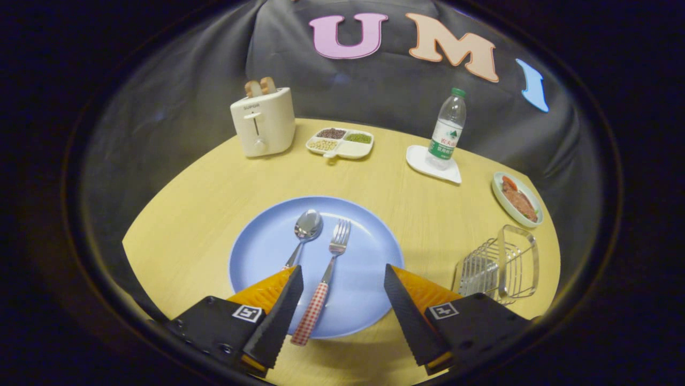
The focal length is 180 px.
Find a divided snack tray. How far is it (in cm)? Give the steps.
Location: (340, 142)
Endpoints: (306, 142), (373, 144)
Size in pixels = sqrt((373 - 306)^2 + (144 - 142)^2) = 67 px
Real size: about 17.2 cm
Depth = focal length * real size / size in pixels = 180 * 17.2 / 67 = 46.2 cm
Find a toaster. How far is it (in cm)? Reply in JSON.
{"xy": [263, 122], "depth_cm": 32.5}
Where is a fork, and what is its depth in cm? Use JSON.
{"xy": [324, 281], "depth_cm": 17.9}
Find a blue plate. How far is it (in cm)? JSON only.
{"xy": [369, 299], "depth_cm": 16.3}
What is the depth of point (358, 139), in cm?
45.1
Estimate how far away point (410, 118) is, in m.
0.554
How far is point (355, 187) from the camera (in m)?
0.325
